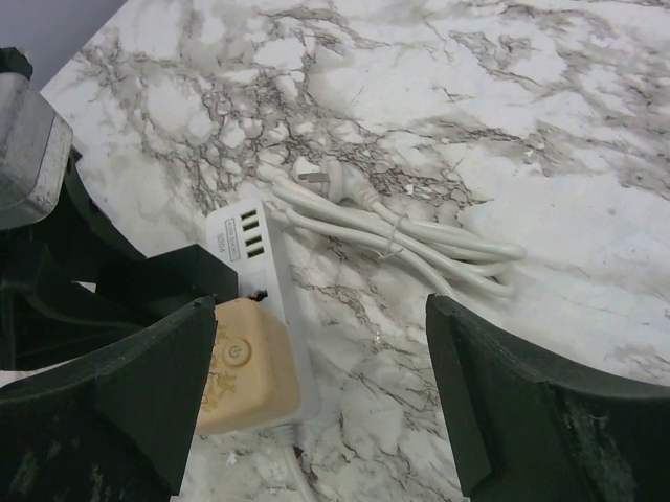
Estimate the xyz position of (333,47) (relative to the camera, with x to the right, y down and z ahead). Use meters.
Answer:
(-0.004, -0.191, 0.378)

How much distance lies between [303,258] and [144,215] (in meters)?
0.165

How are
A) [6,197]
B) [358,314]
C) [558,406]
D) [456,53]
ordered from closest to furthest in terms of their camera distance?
[558,406]
[6,197]
[358,314]
[456,53]

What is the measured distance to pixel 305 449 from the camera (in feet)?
0.851

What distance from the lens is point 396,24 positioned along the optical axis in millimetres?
367

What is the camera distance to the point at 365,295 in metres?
0.284

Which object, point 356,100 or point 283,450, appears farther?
point 356,100

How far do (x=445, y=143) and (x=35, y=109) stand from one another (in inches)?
10.13

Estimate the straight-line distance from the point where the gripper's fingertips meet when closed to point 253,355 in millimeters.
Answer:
65

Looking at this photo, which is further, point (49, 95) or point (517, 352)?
point (49, 95)

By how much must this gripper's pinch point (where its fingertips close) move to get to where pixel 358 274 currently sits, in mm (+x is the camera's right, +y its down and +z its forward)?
(20, -5, 142)

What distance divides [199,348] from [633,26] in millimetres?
371

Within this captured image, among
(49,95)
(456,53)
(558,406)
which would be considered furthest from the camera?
(49,95)

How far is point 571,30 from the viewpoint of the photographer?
31.4 cm

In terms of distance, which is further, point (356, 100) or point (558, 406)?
point (356, 100)

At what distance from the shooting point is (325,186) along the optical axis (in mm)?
298

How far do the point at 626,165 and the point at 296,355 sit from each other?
0.810 ft

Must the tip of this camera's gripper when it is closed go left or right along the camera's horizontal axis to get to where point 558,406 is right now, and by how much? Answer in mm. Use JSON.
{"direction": "right", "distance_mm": 39}

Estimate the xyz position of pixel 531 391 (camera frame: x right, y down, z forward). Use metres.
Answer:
(0.033, 0.024, 0.070)

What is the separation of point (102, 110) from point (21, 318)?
0.342m

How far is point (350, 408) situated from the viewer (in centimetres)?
26.0

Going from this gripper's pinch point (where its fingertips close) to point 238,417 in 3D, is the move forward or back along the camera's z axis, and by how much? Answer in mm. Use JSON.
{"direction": "forward", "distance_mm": 39}

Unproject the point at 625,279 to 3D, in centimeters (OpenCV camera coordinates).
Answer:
(17.2, 1.5, 24.2)

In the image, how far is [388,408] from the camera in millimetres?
254

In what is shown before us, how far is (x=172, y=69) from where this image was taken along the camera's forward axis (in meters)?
0.433

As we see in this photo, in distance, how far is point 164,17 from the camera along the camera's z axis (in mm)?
472

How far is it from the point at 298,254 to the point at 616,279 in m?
0.208
